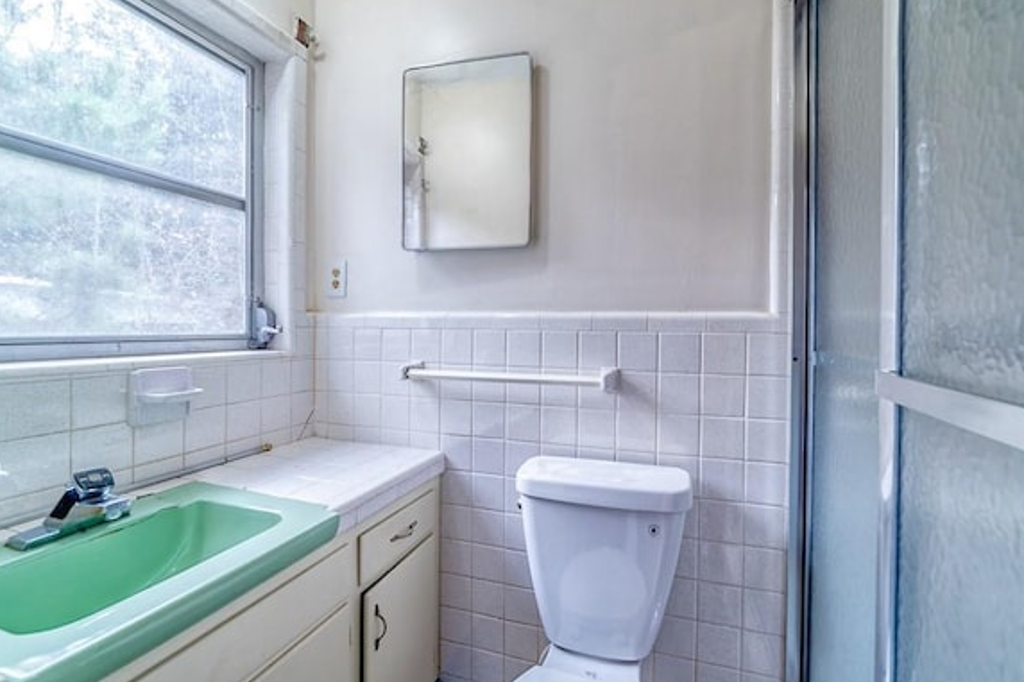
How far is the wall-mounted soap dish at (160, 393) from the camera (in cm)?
112.2
